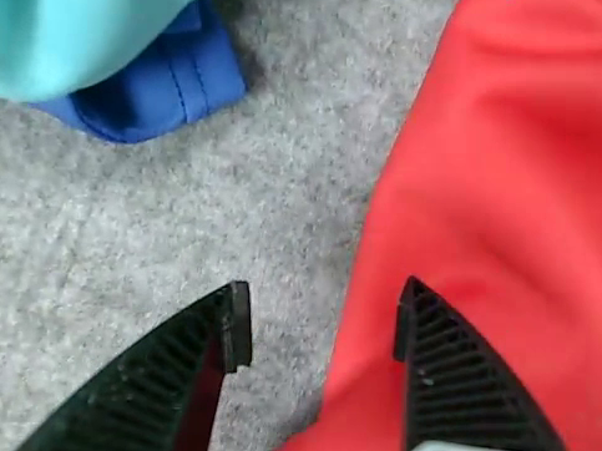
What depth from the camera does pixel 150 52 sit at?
133mm

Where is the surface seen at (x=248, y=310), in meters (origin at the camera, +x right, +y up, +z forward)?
(-0.012, -0.019, 0.125)

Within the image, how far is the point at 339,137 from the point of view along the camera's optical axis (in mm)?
154

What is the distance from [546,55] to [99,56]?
0.109 m

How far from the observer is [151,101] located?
5.32 inches

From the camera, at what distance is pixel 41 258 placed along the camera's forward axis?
154 millimetres

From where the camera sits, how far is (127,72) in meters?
0.133

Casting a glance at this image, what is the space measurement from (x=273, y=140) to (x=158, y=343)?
0.068m

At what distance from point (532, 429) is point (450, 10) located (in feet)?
0.349

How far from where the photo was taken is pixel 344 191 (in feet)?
0.517

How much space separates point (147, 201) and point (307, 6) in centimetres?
6.7

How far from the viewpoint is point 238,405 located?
0.171 m

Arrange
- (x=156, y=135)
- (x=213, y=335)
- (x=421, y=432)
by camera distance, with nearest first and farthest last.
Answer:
(x=421, y=432), (x=213, y=335), (x=156, y=135)

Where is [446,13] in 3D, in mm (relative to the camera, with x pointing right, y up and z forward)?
(38, 56, 149)

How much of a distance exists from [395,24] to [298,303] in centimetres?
8.1

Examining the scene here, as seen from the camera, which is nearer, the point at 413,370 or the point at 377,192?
the point at 413,370

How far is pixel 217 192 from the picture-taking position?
0.154 metres

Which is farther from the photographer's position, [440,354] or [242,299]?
[242,299]

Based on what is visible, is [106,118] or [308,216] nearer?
[106,118]

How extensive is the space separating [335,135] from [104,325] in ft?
0.278

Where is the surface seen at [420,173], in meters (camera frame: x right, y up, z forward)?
(0.031, 0.014, 0.150)

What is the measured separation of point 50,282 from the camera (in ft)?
0.511

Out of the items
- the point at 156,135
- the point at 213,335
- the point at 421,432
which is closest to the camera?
the point at 421,432
